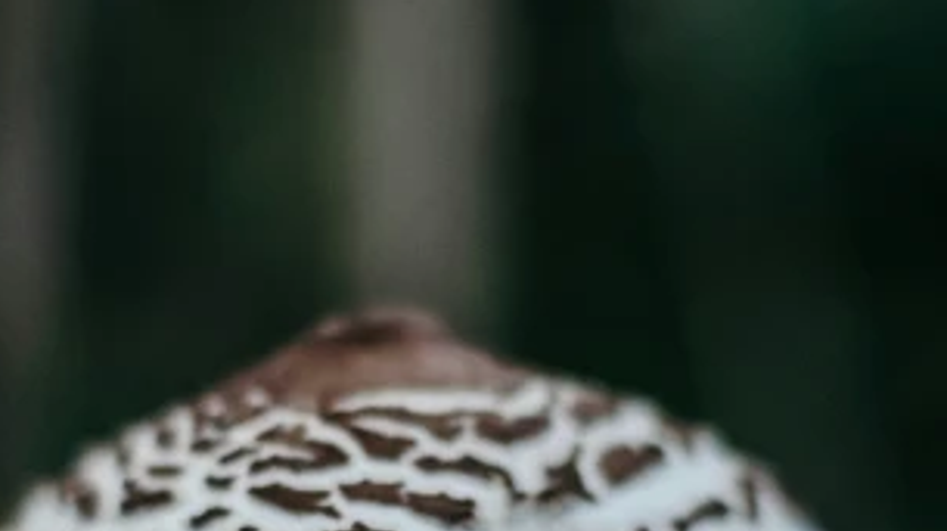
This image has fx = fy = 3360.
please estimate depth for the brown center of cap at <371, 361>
0.283 m
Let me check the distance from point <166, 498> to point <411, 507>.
0.020 m
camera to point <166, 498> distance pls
0.267 m
